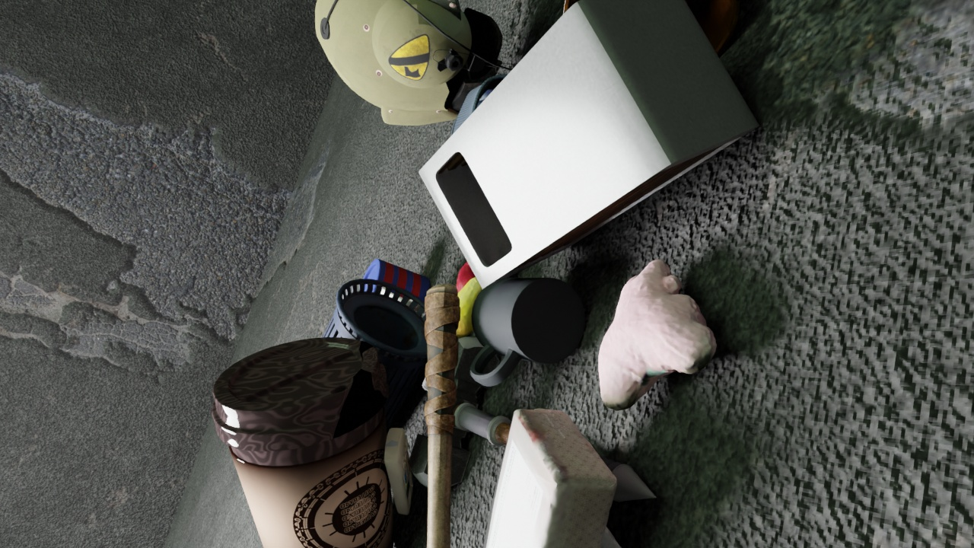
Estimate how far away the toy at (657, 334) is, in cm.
47.0
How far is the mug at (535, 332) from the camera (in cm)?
60.1
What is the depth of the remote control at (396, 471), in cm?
72.4
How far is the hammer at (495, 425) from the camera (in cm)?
58.0
